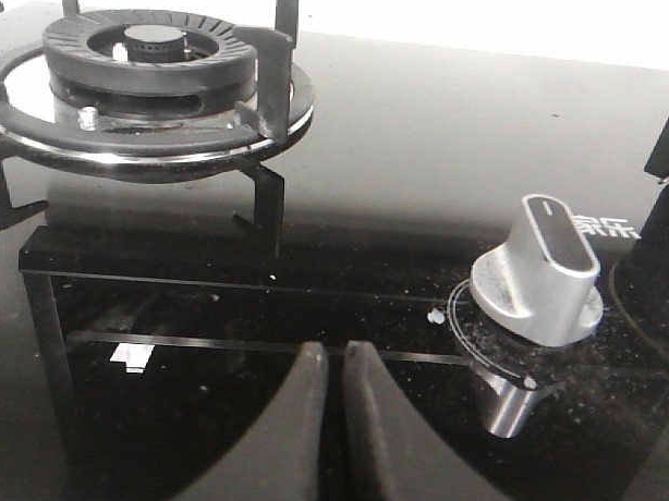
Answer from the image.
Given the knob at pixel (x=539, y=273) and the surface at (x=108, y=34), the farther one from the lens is the surface at (x=108, y=34).
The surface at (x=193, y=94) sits 27.9 centimetres from the camera.
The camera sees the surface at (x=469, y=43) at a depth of 56.4 centimetres.
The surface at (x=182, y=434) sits 14.7 centimetres from the camera.
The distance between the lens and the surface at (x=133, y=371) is 16.2 centimetres.
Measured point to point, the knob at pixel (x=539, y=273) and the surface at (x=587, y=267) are 1.3 centimetres apart.
